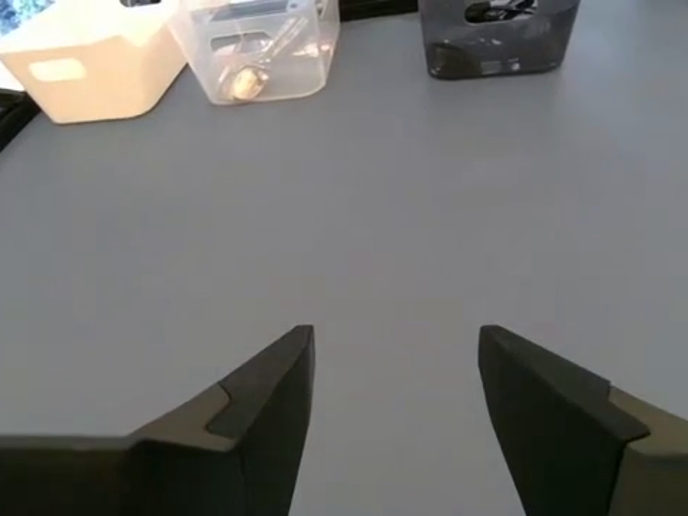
> Camera-wise, the spot at (360, 154) or the spot at (536, 285), which is closer?
the spot at (536, 285)
> Range to the spot at (632, 432)?
5.9 centimetres
> For this image, determine the depth of the spot at (162, 386).
25.4 centimetres
> Let me know whether the spot at (112, 159) is farther from the camera than 60 centimetres.
no
> The spot at (447, 343): more than 31 centimetres from the lens or not?
no
